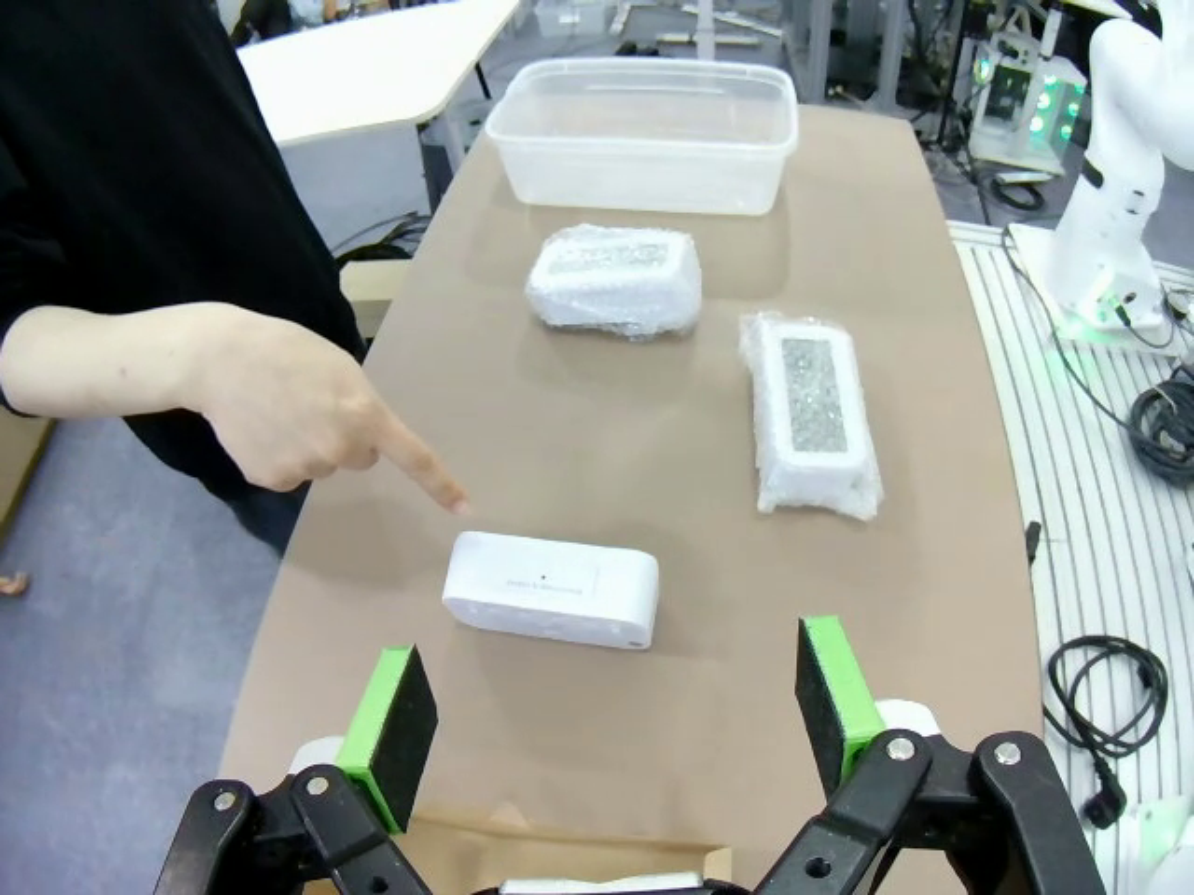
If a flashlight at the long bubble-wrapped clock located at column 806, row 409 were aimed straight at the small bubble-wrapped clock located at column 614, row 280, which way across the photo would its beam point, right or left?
left
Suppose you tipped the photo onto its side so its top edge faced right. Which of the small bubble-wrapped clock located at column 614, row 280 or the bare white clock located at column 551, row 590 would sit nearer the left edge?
the bare white clock
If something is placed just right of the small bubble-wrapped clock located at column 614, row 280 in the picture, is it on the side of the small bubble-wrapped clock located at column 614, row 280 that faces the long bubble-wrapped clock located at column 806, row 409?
yes
